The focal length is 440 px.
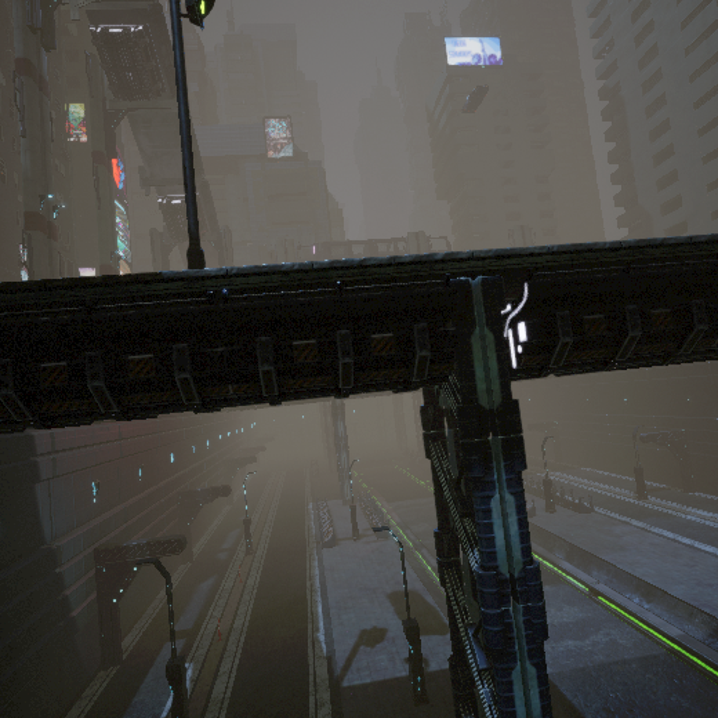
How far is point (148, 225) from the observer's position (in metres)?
77.4

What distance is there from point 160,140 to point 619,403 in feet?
160

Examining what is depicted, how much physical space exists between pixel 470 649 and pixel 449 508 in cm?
280

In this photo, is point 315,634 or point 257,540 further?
point 257,540

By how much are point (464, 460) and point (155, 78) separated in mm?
38011

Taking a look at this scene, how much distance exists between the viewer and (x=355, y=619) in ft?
65.4

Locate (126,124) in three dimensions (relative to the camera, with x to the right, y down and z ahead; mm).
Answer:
(-41001, -41127, 78059)

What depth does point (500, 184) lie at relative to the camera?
74724mm

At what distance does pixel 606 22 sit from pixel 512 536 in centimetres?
7705

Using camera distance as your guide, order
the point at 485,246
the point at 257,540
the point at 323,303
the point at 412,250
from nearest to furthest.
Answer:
the point at 323,303 < the point at 257,540 < the point at 412,250 < the point at 485,246

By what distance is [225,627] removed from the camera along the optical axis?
66.4 feet

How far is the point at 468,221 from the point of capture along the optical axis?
2958 inches

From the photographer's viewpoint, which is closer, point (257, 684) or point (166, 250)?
point (257, 684)

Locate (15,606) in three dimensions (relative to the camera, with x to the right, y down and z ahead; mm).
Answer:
(-10470, 7562, 13031)

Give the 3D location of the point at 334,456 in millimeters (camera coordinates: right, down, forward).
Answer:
(-3444, 13743, 61787)

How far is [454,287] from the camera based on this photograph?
25.1 ft

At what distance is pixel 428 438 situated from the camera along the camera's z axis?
10568 millimetres

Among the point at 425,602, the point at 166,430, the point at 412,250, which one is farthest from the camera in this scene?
the point at 412,250

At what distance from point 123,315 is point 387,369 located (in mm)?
4415

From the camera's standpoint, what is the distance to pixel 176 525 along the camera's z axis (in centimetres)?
2926

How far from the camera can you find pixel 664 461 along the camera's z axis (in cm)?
3814

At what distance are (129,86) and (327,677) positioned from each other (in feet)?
129
